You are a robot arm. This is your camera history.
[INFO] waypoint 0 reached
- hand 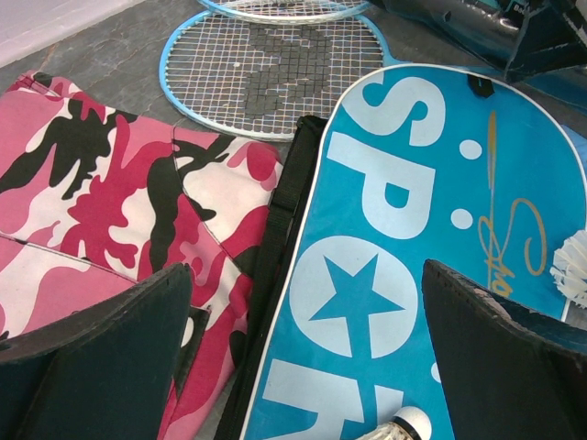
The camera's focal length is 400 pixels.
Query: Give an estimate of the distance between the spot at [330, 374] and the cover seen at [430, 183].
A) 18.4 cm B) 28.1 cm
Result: A
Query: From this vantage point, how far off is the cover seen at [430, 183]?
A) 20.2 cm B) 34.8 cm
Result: B
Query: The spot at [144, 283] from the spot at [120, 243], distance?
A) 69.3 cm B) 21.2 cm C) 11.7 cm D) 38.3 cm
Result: B
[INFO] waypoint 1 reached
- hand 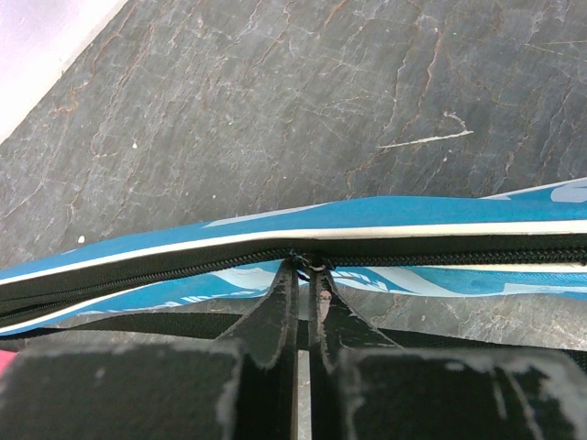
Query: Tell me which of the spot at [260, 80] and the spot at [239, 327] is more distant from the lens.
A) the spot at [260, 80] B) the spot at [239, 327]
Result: A
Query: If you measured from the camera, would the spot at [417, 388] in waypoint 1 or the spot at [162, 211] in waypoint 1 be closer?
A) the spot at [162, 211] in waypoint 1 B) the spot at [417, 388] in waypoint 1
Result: B
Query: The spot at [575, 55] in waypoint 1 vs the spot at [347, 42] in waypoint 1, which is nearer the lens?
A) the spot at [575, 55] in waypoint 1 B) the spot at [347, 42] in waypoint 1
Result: A
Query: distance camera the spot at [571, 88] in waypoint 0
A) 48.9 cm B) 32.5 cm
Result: B
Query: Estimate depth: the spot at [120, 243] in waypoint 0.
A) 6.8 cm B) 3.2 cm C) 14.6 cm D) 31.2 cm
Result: D
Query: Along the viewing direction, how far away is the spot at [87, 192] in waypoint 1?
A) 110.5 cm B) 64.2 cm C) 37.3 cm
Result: C
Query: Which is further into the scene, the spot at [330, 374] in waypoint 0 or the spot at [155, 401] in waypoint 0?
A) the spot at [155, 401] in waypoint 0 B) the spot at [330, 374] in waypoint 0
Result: B
